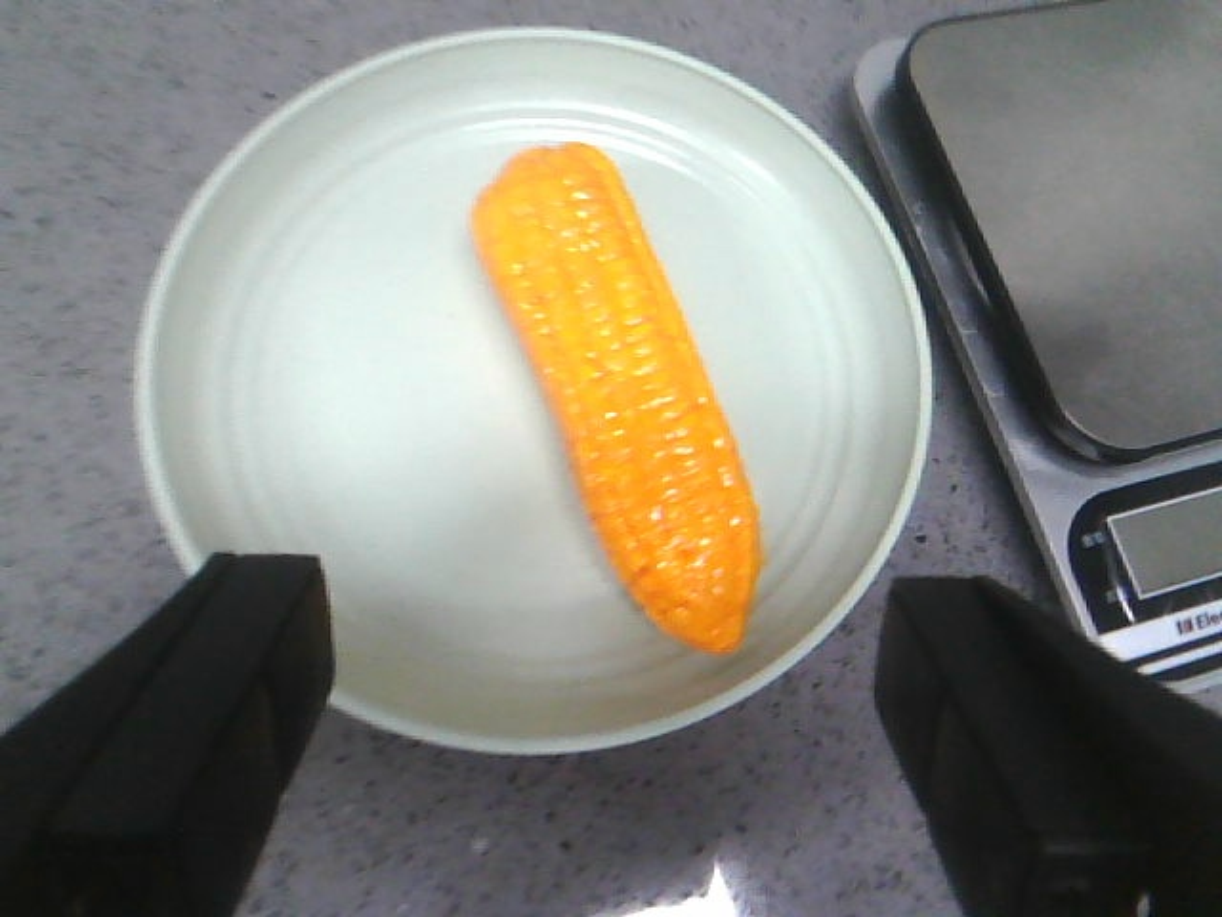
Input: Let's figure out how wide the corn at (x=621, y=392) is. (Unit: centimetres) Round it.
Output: around 4 cm
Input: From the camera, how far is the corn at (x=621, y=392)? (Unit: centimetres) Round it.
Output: around 22 cm
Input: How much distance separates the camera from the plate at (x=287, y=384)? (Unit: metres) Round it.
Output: around 0.25 m
